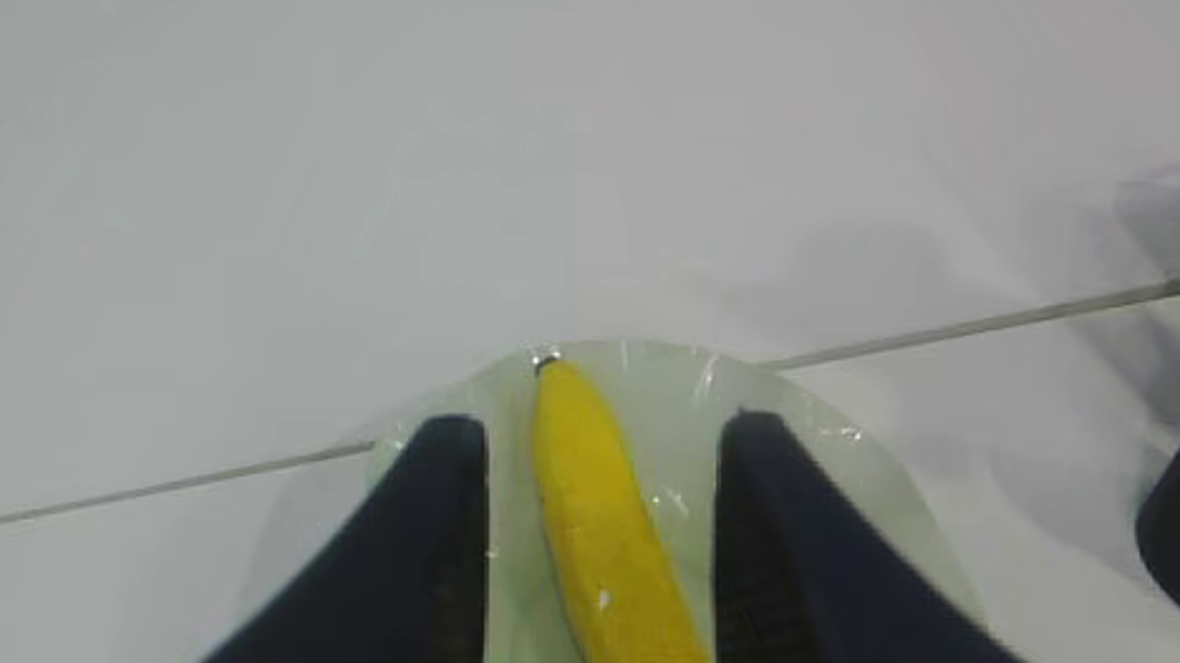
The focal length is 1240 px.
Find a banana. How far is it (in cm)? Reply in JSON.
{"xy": [621, 596], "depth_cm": 43.3}
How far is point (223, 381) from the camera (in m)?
0.535
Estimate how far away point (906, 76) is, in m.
0.809
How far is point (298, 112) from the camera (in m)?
0.694
